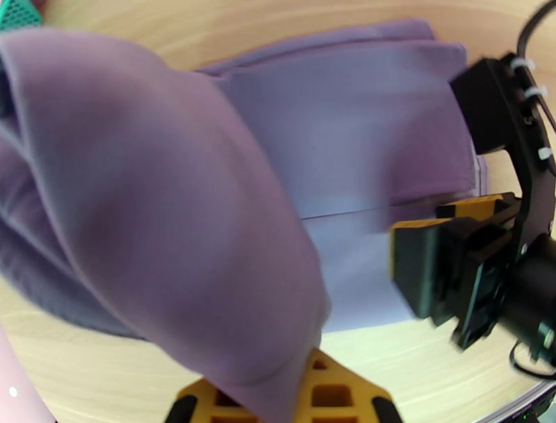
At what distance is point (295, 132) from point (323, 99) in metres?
0.034

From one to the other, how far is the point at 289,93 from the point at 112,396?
0.400 m

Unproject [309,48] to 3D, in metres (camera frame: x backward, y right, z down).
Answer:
(-0.198, 0.022, -0.132)

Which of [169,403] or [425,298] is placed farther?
[169,403]

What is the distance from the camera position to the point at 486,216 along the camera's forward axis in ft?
0.507

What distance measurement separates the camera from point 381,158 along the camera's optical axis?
20.9 centimetres

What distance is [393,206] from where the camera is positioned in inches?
8.34

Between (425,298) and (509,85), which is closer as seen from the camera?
(509,85)

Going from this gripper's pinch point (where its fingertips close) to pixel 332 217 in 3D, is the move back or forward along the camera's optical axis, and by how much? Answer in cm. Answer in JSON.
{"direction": "forward", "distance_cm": 12.7}

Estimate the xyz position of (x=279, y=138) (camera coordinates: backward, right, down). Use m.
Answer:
(-0.211, -0.001, -0.058)

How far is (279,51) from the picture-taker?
200mm

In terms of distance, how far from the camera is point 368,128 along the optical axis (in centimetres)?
20.6

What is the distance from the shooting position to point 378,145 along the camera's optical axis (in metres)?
0.207

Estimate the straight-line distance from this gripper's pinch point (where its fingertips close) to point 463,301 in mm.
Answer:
85

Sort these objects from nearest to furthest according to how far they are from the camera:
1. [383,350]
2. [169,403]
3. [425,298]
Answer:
[425,298], [383,350], [169,403]

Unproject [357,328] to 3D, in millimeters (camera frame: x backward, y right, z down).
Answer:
(-231, 66, 95)

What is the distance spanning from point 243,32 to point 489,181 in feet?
0.800

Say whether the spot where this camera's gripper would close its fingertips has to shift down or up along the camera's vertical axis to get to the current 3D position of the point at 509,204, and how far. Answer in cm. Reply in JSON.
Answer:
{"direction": "up", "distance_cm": 5.6}

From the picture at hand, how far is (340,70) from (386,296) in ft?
0.603

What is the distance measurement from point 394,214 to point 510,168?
0.437ft

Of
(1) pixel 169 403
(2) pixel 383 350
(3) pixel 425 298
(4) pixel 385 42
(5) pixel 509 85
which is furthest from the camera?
(1) pixel 169 403

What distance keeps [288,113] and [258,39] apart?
69 mm

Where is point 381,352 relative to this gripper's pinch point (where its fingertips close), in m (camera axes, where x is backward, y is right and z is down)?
(-0.143, 0.090, 0.074)

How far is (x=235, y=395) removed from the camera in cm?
6.1

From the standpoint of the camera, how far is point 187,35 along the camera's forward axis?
20.1cm

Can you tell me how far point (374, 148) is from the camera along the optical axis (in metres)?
0.208
